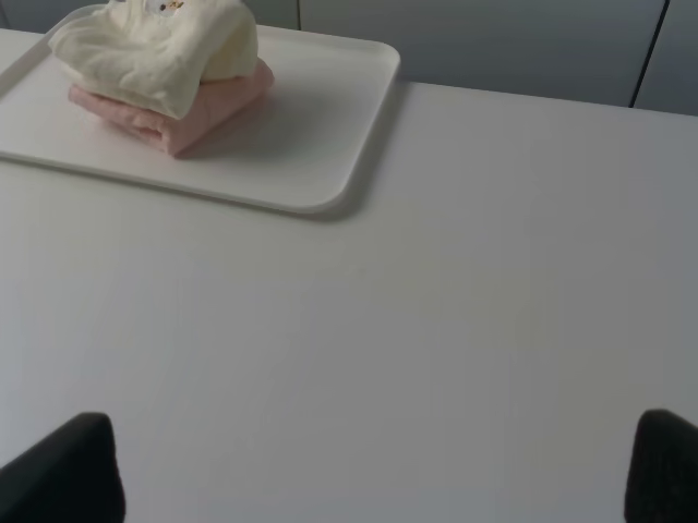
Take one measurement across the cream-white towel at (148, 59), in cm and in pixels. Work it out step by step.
Physical span ~ 16.5 cm
Edge pixels: (59, 59), (256, 59)
Span in the image = 256 - 59 = 197 px
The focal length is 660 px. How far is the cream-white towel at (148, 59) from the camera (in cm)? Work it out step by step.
Distance from the camera = focal length * physical span / span in the image = 660 * 16.5 / 197 = 55.3 cm
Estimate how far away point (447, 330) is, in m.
0.458
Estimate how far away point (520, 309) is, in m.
0.470
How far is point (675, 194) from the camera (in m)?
0.551
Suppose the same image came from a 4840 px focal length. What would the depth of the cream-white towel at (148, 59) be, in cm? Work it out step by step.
Distance from the camera = focal length * physical span / span in the image = 4840 * 16.5 / 197 = 405.4 cm
